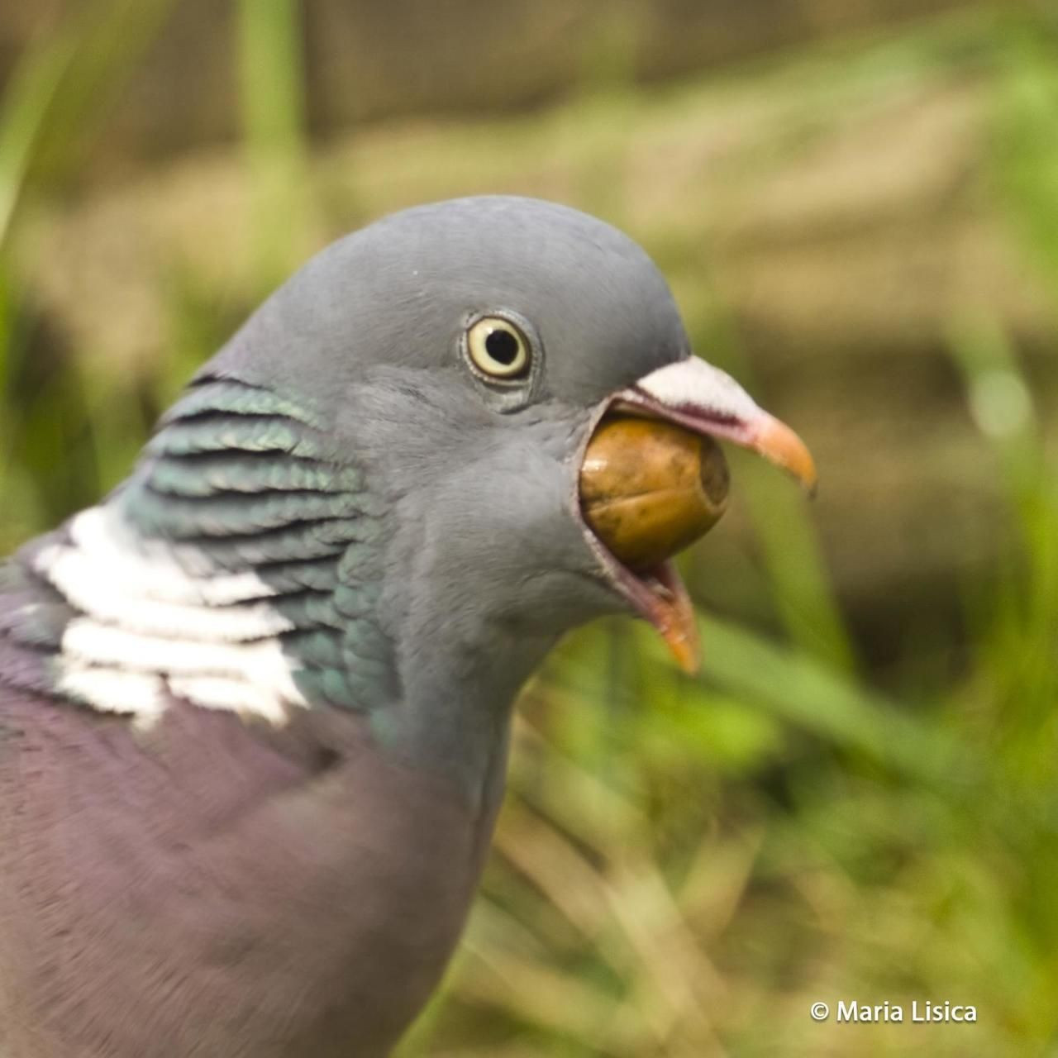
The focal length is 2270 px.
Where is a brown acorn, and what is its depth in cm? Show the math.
Position in the image: (650, 488)
Opposite edges: (580, 489), (727, 488)
Apparent size = √((727 - 580)² + (489 - 488)²) = 147 px
Real size ≈ 1.7 cm
Distance from the camera = focal length × real size / apparent size = 2270 × 1.7 / 147 = 26.3 cm
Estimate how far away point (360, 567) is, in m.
0.27
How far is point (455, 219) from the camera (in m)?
0.26
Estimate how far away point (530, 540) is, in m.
0.26
